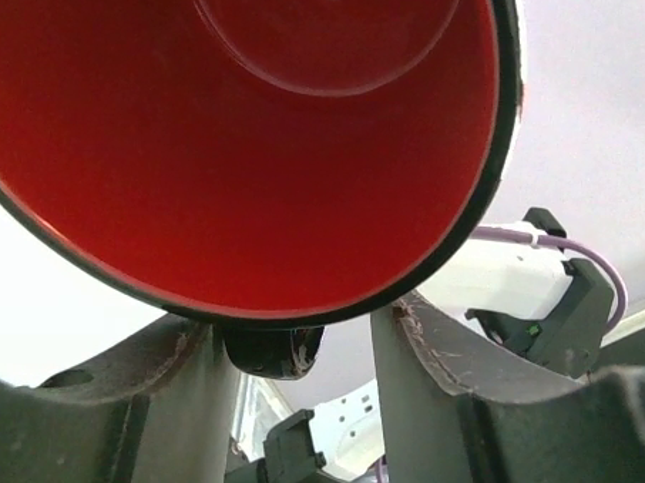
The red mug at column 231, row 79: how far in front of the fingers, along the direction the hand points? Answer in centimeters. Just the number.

2.8

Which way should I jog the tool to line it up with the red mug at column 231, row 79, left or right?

left

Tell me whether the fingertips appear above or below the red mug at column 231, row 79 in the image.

below

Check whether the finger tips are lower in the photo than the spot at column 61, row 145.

yes

